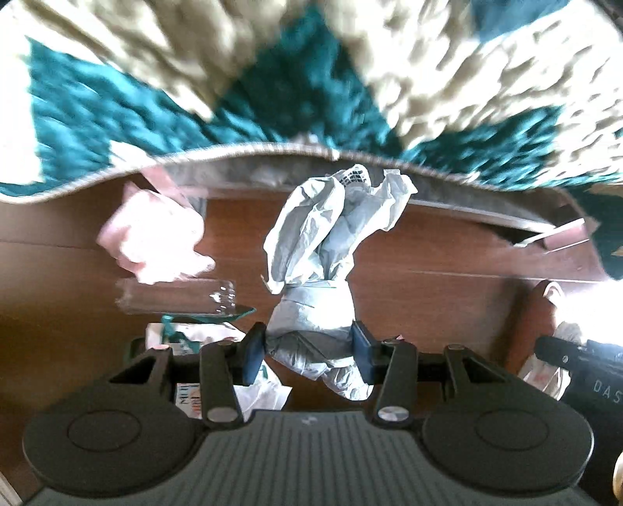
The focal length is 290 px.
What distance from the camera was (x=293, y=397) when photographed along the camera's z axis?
1.178ft

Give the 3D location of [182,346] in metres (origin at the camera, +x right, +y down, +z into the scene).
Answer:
(-0.153, 0.108, 0.321)

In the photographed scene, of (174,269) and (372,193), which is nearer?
(372,193)

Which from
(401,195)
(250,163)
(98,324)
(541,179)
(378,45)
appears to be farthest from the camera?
(98,324)

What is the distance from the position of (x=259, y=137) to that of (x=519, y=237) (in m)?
0.48

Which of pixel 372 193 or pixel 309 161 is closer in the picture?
pixel 372 193

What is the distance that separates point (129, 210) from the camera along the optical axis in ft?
0.95

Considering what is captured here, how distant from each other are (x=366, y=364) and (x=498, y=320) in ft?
1.45

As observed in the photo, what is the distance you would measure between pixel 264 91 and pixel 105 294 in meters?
0.38

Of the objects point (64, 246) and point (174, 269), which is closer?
point (174, 269)

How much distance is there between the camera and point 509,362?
38.4cm

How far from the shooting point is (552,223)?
13.07 inches

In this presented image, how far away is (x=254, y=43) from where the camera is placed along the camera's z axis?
102 mm

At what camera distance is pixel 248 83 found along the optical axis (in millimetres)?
133

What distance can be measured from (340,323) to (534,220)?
1.282ft

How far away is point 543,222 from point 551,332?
0.17 m

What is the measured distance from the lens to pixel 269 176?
298 millimetres

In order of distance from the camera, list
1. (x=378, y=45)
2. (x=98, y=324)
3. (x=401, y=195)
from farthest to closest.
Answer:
(x=98, y=324) → (x=401, y=195) → (x=378, y=45)

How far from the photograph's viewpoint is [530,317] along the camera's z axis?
37.0 cm

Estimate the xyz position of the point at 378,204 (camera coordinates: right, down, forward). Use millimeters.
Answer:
(33, -24, 129)

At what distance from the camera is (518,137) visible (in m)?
0.14

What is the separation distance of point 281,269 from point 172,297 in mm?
263

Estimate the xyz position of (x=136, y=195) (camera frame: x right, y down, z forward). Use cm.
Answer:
(-20.4, -7.5, 29.9)
